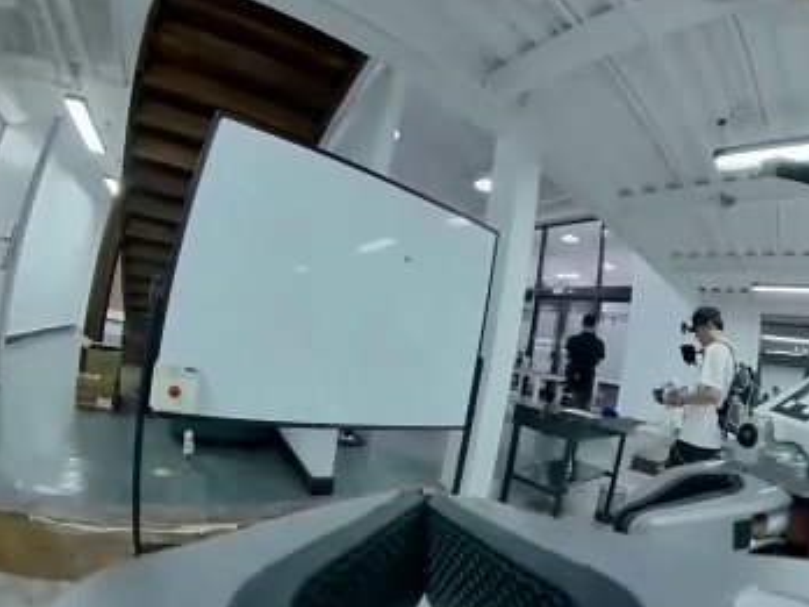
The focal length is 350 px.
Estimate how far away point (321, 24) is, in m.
1.45
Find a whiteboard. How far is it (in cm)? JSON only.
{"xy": [326, 294], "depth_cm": 110.7}
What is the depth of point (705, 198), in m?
2.48
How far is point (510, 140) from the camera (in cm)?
216.5
